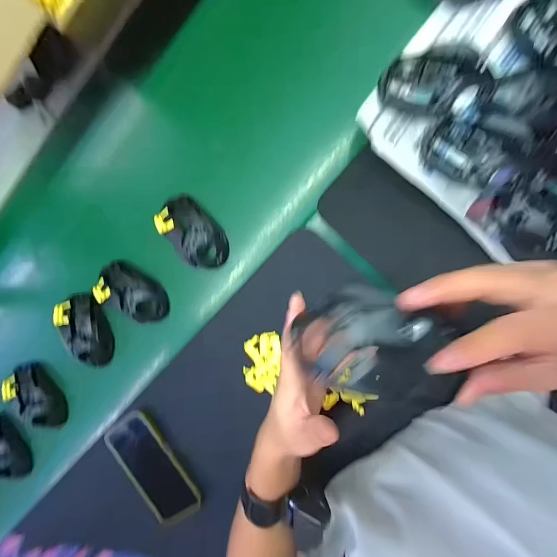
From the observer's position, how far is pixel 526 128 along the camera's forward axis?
0.996 feet

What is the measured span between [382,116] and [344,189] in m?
0.09

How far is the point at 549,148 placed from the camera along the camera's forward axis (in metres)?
0.33

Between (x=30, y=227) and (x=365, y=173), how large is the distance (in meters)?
0.56

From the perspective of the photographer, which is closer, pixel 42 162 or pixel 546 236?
pixel 546 236

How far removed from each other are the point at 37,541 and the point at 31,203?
556mm

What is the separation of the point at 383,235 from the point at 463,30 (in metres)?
0.25

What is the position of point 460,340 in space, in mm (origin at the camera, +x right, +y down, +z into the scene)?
(108, 37, 176)

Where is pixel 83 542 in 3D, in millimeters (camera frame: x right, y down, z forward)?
(-314, 424, 482)

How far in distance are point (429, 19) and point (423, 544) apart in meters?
0.53

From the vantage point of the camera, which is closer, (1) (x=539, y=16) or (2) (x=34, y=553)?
(1) (x=539, y=16)

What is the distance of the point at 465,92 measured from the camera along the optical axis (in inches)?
13.47

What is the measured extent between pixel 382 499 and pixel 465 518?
7.8 centimetres

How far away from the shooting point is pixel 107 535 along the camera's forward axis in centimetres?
47.7

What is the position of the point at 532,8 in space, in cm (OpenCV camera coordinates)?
(27.7, -29.5, 32.0)

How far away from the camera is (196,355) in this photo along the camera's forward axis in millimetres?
413

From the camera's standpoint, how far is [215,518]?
1.441 feet

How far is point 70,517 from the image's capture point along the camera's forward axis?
1.542ft

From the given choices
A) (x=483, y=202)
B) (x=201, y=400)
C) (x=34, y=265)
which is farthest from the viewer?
(x=34, y=265)

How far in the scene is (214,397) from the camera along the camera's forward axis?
1.376 feet

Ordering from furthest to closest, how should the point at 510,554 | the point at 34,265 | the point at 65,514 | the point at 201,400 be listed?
the point at 34,265
the point at 65,514
the point at 201,400
the point at 510,554

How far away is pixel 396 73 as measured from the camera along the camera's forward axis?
35.3 centimetres

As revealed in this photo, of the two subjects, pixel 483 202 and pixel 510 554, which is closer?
pixel 510 554
